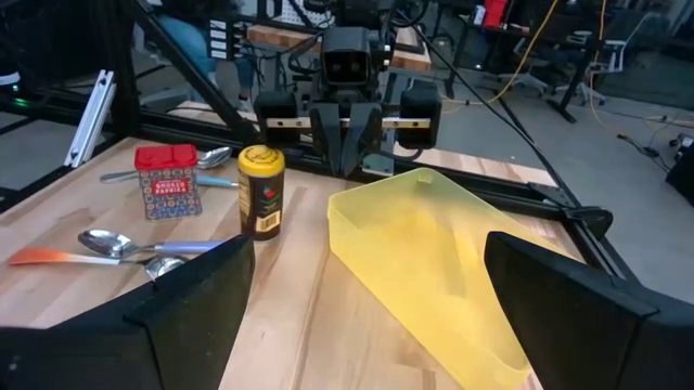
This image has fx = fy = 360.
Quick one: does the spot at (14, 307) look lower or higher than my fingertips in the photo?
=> Lower
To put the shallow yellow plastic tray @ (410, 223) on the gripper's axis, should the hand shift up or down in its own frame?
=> Down
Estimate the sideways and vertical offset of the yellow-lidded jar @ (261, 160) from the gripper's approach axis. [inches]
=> Left by 3.9 in and down by 1.7 in
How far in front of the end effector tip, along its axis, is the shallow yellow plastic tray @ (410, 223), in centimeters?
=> 35.7 cm
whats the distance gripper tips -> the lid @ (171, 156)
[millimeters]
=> 369 mm
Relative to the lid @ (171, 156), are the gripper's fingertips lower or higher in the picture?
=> Lower
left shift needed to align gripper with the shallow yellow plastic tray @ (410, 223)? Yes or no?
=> No
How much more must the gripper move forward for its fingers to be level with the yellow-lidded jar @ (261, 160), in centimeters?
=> 26.4 cm
